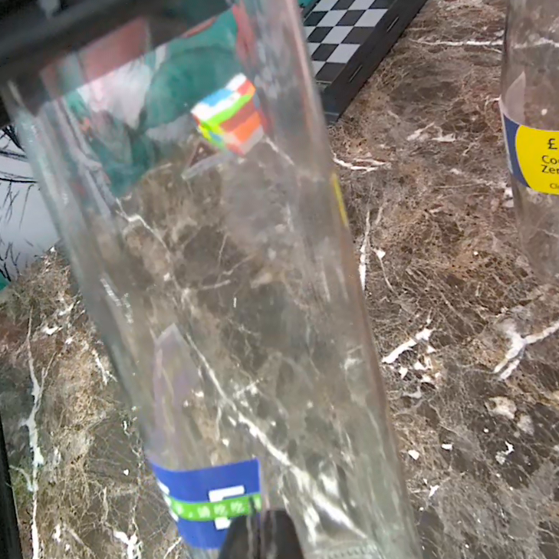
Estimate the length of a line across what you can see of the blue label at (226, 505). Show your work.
True size ~ 1.9 cm
Edges: (170, 507), (261, 505)
Apparent size = sqrt((261 - 170)**2 + (507 - 505)**2) = 91 px
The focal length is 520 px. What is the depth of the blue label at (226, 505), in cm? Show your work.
Distance = focal length * true size / apparent size = 520 * 1.9 / 91 = 10.9 cm
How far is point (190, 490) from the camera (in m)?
0.105
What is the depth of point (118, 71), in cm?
8.3
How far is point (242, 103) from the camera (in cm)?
8.8
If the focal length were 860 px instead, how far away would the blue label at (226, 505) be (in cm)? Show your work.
Distance = focal length * true size / apparent size = 860 * 1.9 / 91 = 18.0 cm
